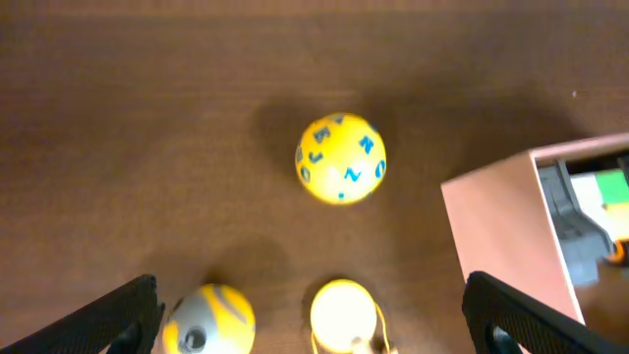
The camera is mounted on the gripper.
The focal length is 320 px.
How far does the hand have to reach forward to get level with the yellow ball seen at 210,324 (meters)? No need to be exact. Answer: approximately 0.06 m
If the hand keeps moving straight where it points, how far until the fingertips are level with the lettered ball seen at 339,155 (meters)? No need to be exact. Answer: approximately 0.13 m
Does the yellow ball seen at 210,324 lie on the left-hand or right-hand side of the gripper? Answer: left
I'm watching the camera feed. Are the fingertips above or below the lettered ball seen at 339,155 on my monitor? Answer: below
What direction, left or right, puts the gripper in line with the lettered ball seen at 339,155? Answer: right
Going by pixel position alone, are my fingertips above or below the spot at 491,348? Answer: above
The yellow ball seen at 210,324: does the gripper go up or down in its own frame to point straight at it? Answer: down
